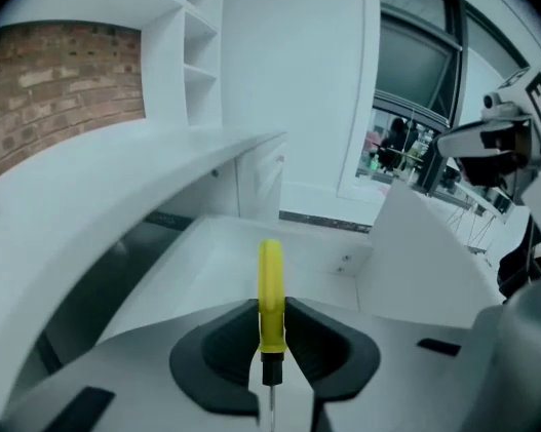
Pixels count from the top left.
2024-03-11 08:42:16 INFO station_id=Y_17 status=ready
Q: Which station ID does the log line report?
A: Y_17
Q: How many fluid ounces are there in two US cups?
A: Two US cups equal 16 US fluid ounces.
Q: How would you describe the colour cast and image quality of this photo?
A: The photo has a cool, slightly greenish-blue cast and looks a bit soft, with wide-angle distortion.
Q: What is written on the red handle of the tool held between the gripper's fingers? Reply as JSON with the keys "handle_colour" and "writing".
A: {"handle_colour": "yellow, not red", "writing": null}
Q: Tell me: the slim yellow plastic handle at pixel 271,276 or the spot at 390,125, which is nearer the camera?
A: the slim yellow plastic handle at pixel 271,276
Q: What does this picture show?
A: A black gripper holds a yellow-handled tool that looks like a screwdriver, in front of an open white drawer and white shelving in a room with a brick wall and a window.
